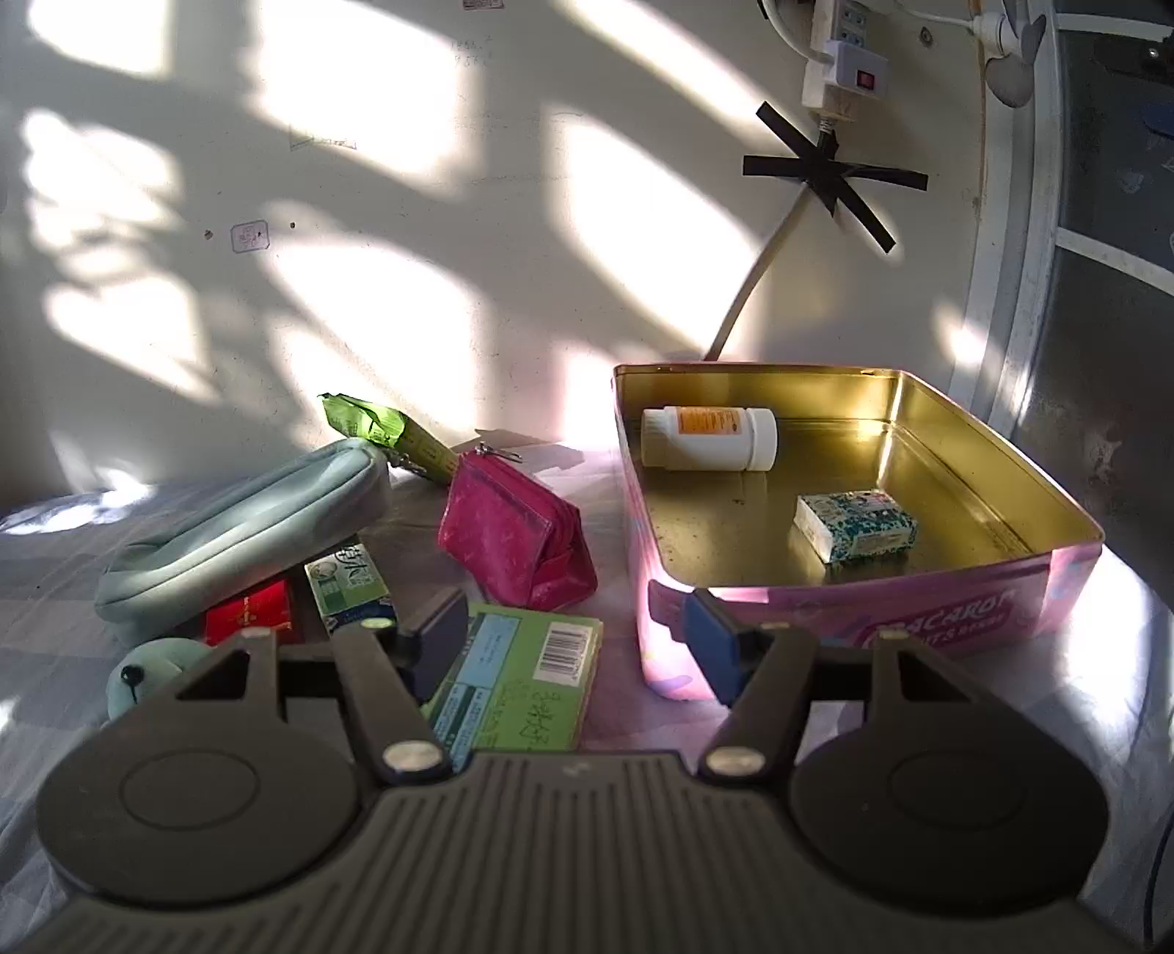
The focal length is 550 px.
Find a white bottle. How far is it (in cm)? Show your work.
Position in the image: (709, 439)
Edges: (640, 438), (778, 440)
Apparent span = sqrt((778 - 640)**2 + (440 - 438)**2) = 138 px
Real span ~ 11.4 cm
Depth = focal length * real span / apparent span = 550 * 11.4 / 138 = 45.4 cm
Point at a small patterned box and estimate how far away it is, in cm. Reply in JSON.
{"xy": [857, 525], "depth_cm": 32.7}
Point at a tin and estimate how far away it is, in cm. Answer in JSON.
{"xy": [844, 610], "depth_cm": 21.9}
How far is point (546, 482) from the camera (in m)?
0.438
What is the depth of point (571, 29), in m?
0.328
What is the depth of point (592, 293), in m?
0.449
